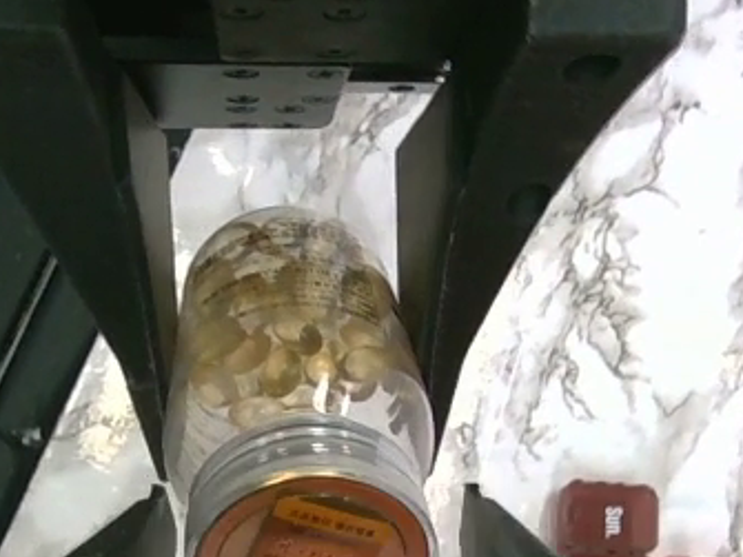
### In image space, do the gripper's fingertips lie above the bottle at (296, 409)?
no

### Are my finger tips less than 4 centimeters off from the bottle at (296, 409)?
yes

